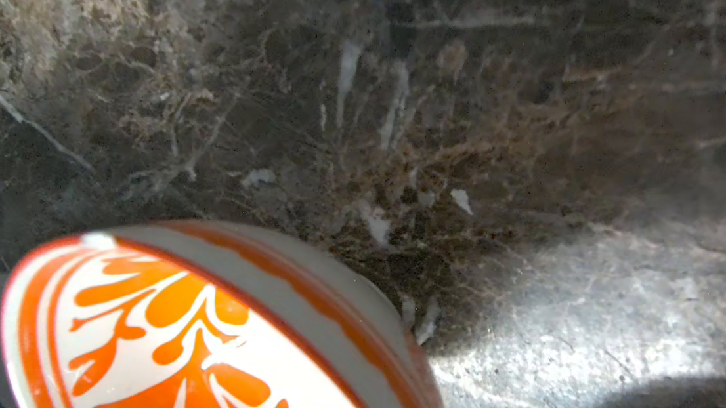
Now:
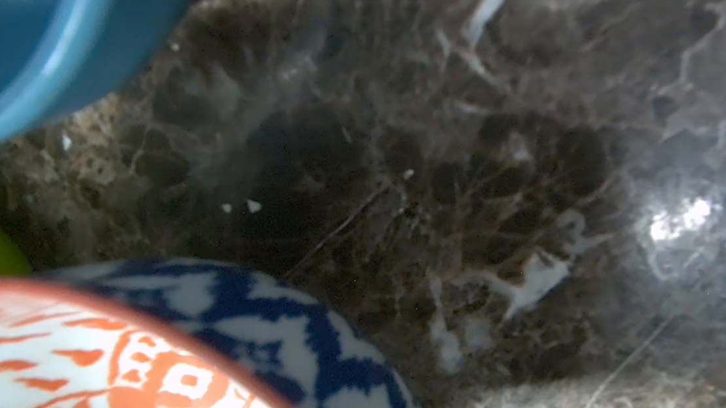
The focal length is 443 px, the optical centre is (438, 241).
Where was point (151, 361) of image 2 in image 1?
out of view
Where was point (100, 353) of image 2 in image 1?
out of view
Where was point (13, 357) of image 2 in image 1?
out of view
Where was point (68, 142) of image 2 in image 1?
out of view
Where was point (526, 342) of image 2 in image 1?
out of view
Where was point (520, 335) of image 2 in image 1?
out of view
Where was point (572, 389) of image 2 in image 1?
out of view
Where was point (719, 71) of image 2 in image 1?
out of view
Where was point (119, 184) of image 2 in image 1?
out of view
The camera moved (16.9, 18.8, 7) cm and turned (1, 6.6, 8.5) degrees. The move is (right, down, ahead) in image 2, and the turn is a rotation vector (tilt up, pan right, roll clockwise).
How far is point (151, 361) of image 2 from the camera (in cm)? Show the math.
Match in image 1: out of view, so can't triangulate
Depth by eye: about 10.5 cm
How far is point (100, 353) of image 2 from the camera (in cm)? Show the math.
Match in image 1: out of view, so can't triangulate
Depth by eye: about 10.1 cm
